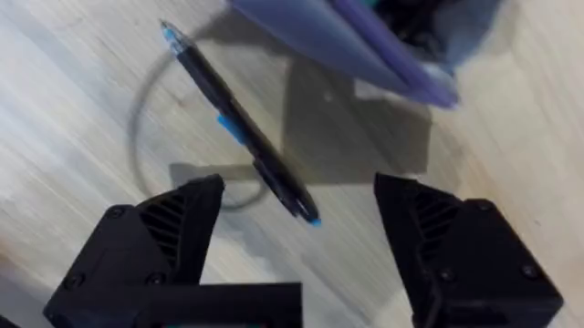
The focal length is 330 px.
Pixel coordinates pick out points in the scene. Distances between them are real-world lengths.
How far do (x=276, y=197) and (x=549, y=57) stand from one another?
7.03 inches

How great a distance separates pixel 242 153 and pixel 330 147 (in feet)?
0.182

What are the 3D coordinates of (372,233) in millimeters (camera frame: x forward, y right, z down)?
(232, 53, 52)

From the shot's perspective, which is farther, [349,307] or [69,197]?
[349,307]

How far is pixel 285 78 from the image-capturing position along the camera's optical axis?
19.1 cm

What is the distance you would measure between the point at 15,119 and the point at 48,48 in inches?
2.05

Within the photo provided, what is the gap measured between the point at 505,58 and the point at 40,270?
0.343 metres

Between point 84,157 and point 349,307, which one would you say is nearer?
point 84,157

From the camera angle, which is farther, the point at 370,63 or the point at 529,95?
the point at 529,95

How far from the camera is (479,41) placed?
5.25 inches

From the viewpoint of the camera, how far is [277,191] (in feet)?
0.697

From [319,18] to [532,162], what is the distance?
7.33 inches

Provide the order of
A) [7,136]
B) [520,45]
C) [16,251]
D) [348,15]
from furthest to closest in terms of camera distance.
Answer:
[16,251] > [7,136] > [520,45] > [348,15]

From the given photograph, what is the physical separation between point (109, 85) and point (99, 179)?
6.4cm

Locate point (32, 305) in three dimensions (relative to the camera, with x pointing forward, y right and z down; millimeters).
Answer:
(262, -207, 116)

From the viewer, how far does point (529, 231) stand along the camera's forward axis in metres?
0.230

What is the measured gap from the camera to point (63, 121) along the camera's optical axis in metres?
0.203

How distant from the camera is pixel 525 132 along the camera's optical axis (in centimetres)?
20.2

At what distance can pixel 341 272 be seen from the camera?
0.806 ft

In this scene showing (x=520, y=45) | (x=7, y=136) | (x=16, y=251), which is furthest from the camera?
(x=16, y=251)

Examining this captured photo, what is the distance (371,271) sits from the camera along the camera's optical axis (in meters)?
0.245

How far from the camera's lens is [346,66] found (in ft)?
0.373

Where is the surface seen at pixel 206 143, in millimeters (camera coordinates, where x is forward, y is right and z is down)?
(207, -55, -10)
